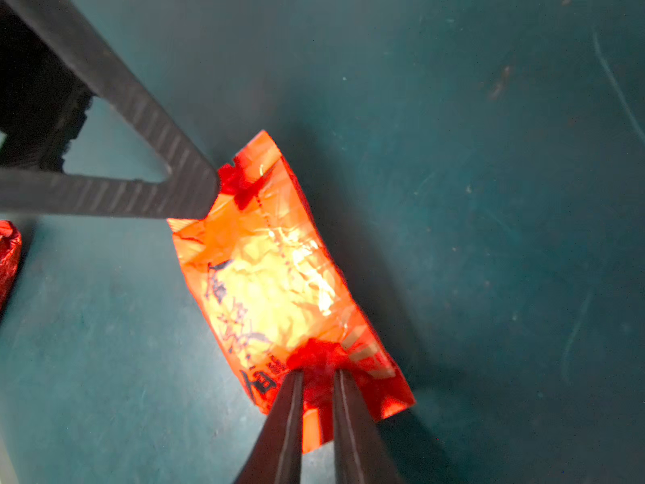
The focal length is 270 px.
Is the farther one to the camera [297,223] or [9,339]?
[9,339]

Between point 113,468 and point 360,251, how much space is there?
0.166m

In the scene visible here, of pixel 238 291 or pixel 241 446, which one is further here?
pixel 241 446

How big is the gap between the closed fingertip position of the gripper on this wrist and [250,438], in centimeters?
4.6

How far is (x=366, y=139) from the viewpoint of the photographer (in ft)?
0.403

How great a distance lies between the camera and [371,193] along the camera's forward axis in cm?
11.8

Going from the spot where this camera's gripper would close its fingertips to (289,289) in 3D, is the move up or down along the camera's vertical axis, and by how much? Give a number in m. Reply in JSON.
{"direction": "up", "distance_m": 0.033}

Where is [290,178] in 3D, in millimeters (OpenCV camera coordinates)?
(-12, -22, 100)

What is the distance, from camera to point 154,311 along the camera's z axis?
5.74 inches

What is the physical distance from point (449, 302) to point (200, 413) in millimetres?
121

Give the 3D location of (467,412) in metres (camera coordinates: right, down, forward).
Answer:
(0.049, 0.054, 0.096)

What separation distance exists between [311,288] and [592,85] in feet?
0.393

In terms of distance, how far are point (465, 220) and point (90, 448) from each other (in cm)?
21.8

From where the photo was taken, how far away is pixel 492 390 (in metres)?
0.094

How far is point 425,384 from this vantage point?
0.101 m

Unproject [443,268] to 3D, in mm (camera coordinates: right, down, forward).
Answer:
(45, 9, 105)

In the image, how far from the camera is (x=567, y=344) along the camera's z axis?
0.296 feet

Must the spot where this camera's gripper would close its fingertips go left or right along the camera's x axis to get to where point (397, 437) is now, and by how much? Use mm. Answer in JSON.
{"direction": "right", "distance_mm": 31}

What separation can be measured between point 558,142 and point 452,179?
36 mm

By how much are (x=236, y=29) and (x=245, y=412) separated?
197mm

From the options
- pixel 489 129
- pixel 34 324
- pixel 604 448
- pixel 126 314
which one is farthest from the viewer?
pixel 34 324

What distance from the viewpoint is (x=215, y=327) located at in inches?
3.92

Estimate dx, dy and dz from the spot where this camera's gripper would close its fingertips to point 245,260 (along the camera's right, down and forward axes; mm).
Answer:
(-25, -42, 2)

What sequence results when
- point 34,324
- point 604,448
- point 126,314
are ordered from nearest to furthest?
point 604,448
point 126,314
point 34,324

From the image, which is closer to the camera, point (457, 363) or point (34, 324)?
point (457, 363)

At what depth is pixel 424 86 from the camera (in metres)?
0.118

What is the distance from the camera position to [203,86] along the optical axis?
0.532ft
